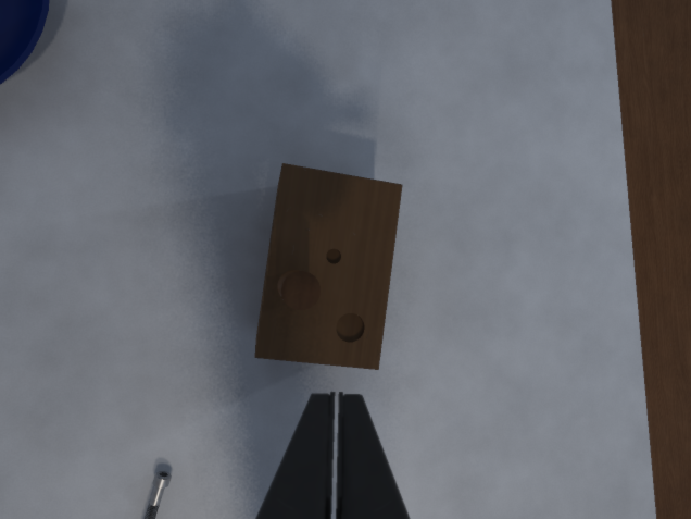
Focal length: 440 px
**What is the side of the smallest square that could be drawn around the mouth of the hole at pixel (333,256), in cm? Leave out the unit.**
0.8

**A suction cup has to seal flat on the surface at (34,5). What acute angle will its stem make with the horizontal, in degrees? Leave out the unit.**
46

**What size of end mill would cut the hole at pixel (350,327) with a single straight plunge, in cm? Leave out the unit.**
1.4

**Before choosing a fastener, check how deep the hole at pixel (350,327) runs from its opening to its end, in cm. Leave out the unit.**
0.4

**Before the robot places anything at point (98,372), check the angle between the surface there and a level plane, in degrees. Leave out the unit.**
0

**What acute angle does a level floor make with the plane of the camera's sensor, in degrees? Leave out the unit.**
11

